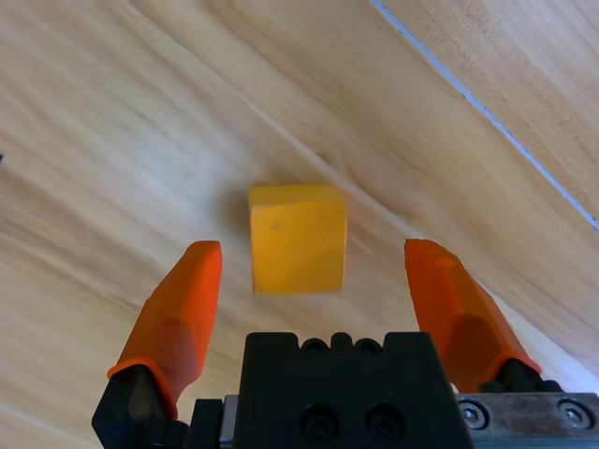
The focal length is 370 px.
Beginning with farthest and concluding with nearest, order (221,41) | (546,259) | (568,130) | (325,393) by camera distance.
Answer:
(546,259) > (568,130) > (221,41) > (325,393)

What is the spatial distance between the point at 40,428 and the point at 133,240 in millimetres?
134

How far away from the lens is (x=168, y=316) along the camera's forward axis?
10.3 cm

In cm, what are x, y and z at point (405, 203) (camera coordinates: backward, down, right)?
(-18.8, -1.5, 5.5)

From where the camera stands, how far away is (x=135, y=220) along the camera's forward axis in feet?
0.584

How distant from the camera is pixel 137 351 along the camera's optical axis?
0.301 feet

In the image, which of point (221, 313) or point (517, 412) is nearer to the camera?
point (517, 412)

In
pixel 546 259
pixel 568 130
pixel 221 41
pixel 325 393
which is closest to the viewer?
pixel 325 393

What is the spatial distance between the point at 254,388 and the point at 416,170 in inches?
5.70

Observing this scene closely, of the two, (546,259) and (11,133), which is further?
(546,259)

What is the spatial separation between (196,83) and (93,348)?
0.150 metres

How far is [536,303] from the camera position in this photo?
21.7 cm

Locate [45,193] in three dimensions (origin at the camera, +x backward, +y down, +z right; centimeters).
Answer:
(-17.0, -1.8, -11.9)

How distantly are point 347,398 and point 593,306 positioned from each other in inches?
9.07

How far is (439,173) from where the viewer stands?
0.606 ft

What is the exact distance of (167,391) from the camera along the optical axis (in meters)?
0.092

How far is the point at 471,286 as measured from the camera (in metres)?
0.118

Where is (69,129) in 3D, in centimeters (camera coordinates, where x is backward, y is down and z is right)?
(-16.2, -4.6, -10.2)

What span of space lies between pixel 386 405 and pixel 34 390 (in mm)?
221

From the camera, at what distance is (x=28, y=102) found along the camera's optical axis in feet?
0.515

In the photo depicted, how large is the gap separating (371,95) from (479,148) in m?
0.062

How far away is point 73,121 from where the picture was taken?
16.1cm

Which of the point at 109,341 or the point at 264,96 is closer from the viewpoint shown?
the point at 264,96
